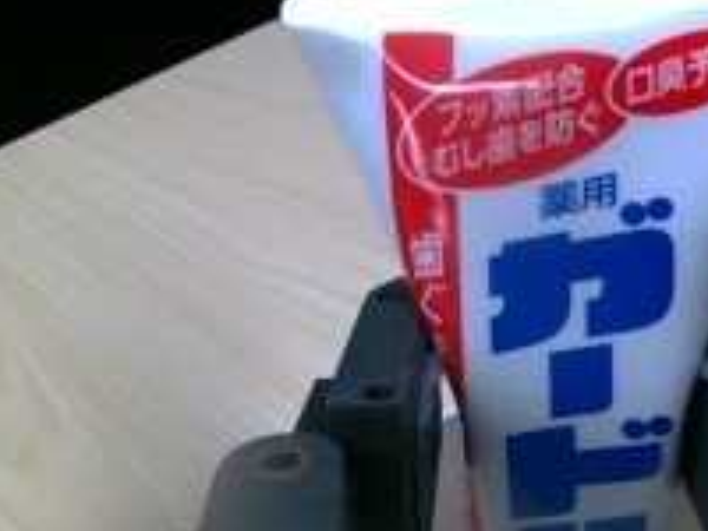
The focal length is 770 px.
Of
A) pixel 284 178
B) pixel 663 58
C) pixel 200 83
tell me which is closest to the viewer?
pixel 663 58

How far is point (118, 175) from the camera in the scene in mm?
485

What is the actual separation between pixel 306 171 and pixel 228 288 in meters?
0.10

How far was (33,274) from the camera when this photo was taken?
1.360 feet

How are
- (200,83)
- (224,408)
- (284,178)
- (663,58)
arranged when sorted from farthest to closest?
(200,83) > (284,178) > (224,408) > (663,58)

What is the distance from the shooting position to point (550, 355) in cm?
8.0

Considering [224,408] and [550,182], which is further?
[224,408]

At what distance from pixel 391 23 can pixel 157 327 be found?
0.29 meters

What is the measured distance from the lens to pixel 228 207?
0.42 m

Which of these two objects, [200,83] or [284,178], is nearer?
[284,178]

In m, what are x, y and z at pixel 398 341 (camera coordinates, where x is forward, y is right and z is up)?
(0.084, 0.005, -0.008)

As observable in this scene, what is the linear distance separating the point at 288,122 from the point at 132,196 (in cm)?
10.3

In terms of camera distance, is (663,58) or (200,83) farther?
(200,83)

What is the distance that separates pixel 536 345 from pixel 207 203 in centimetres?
36.6

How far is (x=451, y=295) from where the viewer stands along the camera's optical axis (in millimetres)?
80

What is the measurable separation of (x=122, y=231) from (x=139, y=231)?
0.036 feet

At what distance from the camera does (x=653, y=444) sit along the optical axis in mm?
82

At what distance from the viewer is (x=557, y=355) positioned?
80 mm

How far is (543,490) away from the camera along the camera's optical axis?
8.5 centimetres

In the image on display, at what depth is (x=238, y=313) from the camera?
1.136 feet

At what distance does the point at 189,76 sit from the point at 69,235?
199mm

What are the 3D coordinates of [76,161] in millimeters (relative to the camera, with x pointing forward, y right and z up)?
(514, -169, 64)

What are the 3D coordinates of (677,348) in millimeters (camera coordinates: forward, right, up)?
(78, 35, -9)
